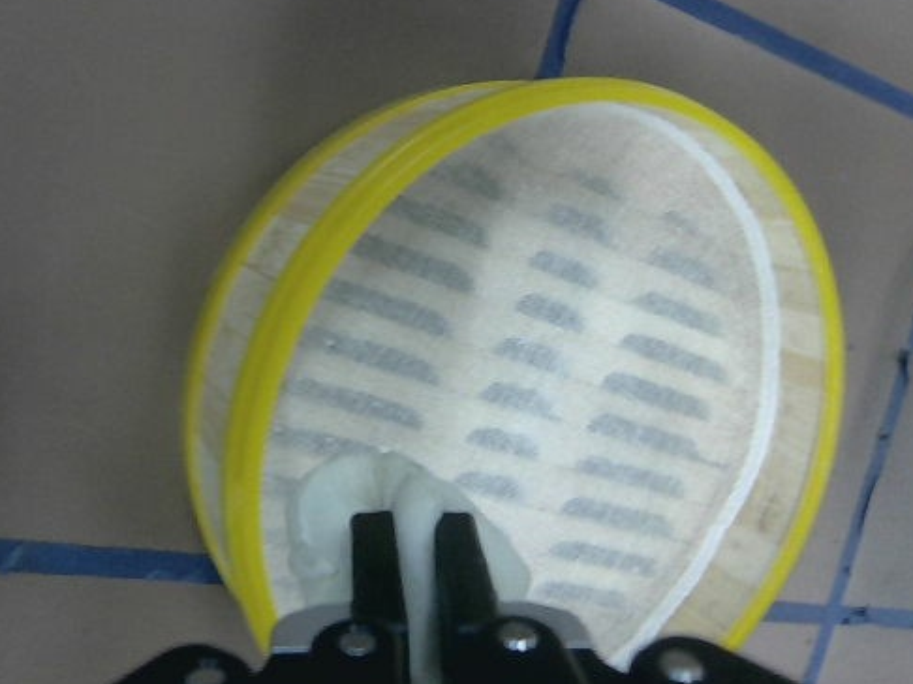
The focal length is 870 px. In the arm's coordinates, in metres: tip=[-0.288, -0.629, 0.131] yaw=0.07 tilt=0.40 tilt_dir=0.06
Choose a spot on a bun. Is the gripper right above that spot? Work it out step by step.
Bun: pixel (344, 500)
Where the gripper would land: (221, 396)
Offset right in the image ~ -0.008 m, ignoring height (the point only appears right of the landing spot because of the viewpoint)
Offset up in the image ~ 0.011 m, ignoring height (the point only appears below the landing spot because of the viewpoint)
Image right, in the arm's axes = (cos(yaw), sin(yaw)) = (cos(0.07), sin(0.07)) = (0.998, 0.070)
Image up, in the arm's axes = (-sin(yaw), cos(yaw)) = (-0.070, 0.998)
Move = offset right * image right + offset up * image up = -0.008 * (0.998, 0.070) + 0.011 * (-0.070, 0.998) = (-0.009, 0.010) m
Target = tip + move = (-0.288, -0.629) + (-0.009, 0.010) = (-0.297, -0.619) m
Length of the move = sqrt((-0.009)**2 + 0.010**2) = 0.013 m
Lined up (within 0.02 m)? 0.013 < 0.02, so yes
